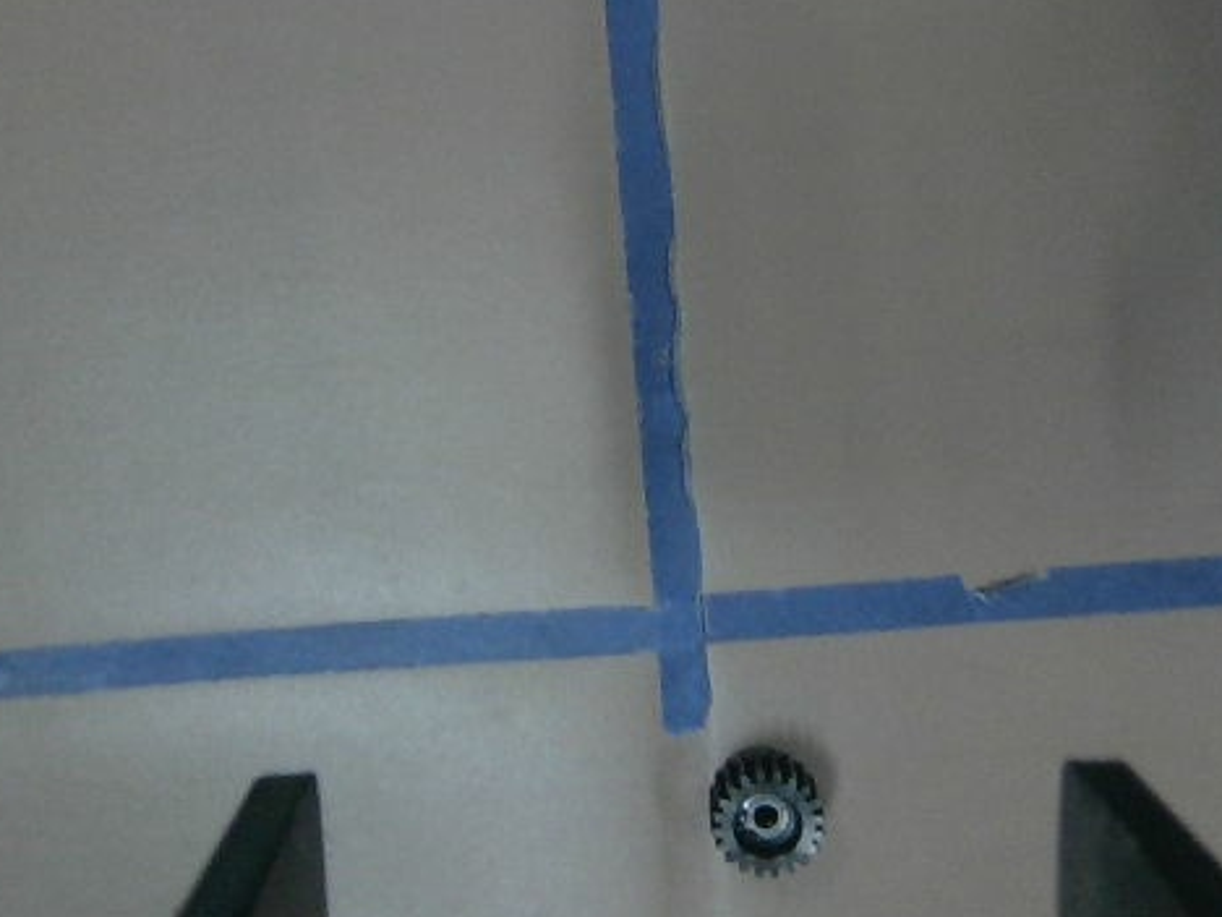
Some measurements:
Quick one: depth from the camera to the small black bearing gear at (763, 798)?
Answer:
It's roughly 235 millimeters from the lens.
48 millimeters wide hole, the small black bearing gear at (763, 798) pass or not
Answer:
yes
